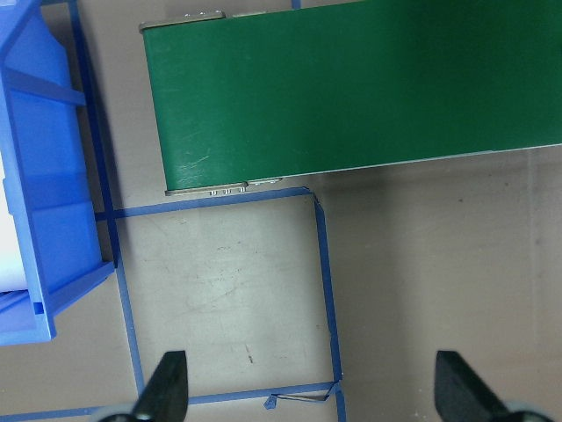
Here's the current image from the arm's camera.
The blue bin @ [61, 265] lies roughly 31.7 cm from the fingertips.
